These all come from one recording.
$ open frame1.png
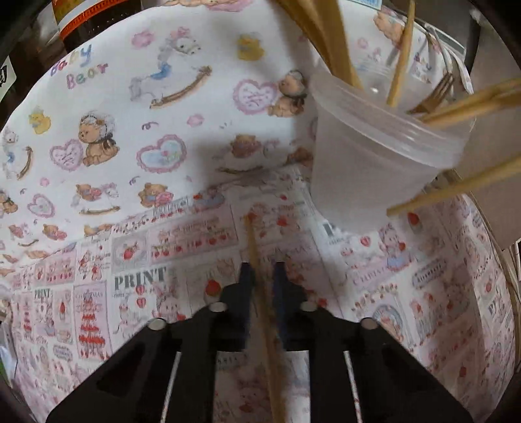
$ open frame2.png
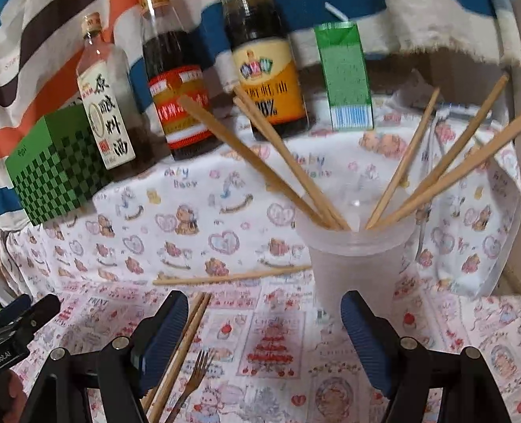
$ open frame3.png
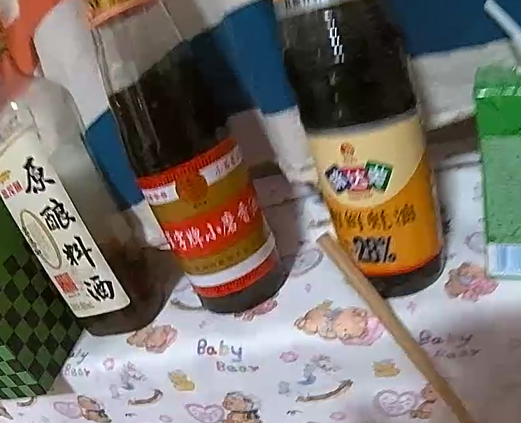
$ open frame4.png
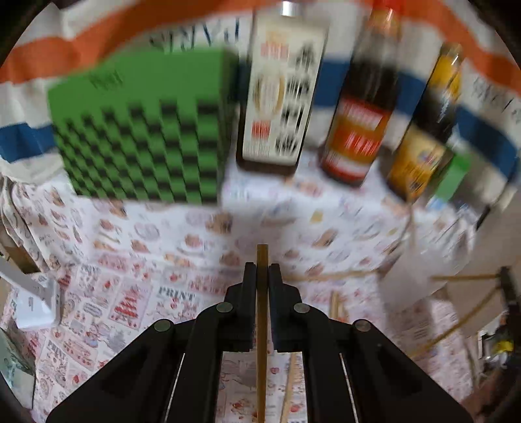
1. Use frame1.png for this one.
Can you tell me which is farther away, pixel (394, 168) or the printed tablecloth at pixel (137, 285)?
printed tablecloth at pixel (137, 285)
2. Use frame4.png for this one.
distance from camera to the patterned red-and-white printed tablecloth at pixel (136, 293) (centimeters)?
23.4
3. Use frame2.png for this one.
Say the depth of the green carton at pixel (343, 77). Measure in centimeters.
18.8
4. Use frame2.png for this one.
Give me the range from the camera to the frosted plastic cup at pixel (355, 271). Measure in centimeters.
15.9
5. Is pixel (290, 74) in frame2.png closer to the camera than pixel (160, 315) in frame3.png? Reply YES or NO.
YES.
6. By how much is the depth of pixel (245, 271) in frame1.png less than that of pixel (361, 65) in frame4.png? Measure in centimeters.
2.4
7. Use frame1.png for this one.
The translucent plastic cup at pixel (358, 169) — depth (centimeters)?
8.9
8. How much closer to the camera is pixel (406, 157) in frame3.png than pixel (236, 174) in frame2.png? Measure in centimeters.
3.9
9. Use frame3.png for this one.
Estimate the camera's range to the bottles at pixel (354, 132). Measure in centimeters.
19.0
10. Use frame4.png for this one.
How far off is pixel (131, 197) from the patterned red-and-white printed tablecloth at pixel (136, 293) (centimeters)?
15.4
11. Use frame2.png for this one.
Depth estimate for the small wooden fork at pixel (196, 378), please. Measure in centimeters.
17.1
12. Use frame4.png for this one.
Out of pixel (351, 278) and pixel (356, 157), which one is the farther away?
pixel (351, 278)
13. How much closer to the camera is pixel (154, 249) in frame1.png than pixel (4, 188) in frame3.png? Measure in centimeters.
11.3
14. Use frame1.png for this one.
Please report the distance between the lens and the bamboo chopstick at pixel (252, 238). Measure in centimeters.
14.4
